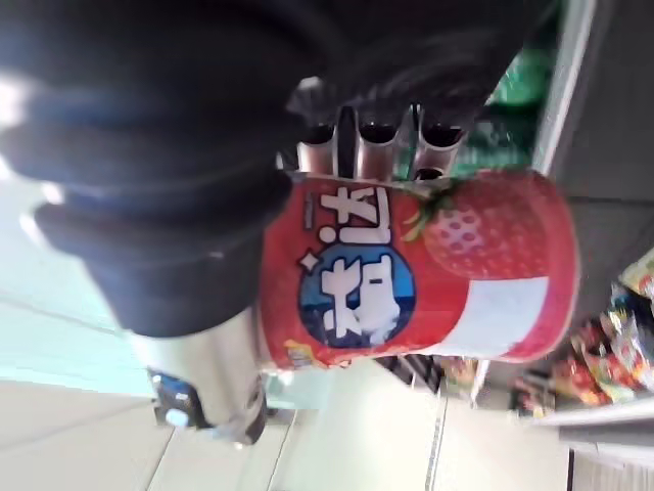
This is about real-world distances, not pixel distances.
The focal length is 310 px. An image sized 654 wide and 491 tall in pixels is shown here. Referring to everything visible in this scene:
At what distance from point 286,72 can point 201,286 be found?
0.04 meters

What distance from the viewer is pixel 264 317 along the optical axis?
3.37 inches

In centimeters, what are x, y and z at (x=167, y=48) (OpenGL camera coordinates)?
(-2.0, 2.7, -4.0)

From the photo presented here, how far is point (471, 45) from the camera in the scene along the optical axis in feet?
0.23

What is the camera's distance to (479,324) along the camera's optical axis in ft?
0.29

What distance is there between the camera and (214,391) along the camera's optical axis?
77 mm

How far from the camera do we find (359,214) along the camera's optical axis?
0.09 m

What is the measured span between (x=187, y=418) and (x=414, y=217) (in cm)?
8.2

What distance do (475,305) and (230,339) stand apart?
67 mm

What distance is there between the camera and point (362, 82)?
0.07 m

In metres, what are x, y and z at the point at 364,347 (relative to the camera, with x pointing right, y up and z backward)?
(0.013, -0.025, -0.086)

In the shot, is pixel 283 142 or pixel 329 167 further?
pixel 329 167

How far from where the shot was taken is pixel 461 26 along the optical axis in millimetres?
64

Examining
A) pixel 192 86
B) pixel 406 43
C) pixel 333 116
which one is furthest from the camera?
pixel 333 116

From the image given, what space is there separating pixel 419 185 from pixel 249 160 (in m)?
0.06

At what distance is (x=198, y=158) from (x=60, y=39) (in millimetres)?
20

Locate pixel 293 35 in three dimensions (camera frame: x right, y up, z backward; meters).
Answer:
(-0.004, 0.037, -0.051)

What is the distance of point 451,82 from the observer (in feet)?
0.26

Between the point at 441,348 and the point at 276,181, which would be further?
the point at 441,348

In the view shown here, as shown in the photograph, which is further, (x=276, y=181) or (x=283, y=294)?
(x=283, y=294)

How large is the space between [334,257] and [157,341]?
0.156 feet

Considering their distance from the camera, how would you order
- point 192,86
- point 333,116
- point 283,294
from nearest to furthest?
1. point 192,86
2. point 283,294
3. point 333,116

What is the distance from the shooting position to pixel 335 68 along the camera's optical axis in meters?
0.06
